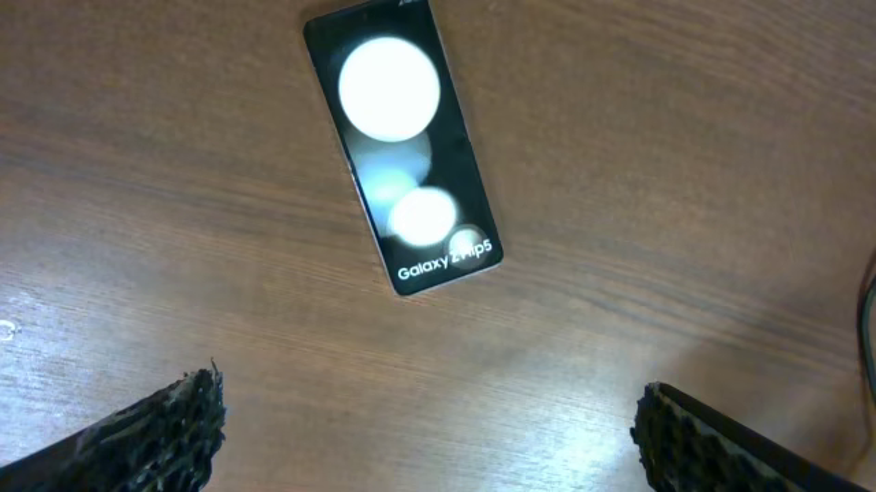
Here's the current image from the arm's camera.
Measured only along the gripper's pointing direction, how far away from the fingertips is the phone @ <372, 41>? Give it in millimeters.
197 mm

Side offset from my fingertips to the phone @ <372, 41>? Give it in millimeters.
Left: 36 mm

